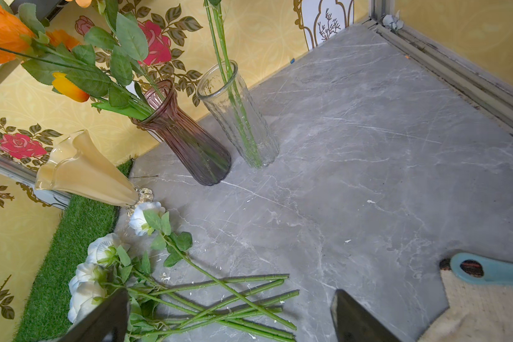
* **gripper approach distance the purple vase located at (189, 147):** 33.8 centimetres
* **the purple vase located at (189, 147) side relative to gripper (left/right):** left
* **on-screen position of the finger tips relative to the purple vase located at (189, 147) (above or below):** below
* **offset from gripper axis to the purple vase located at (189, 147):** left by 7.7 centimetres and down by 4.4 centimetres
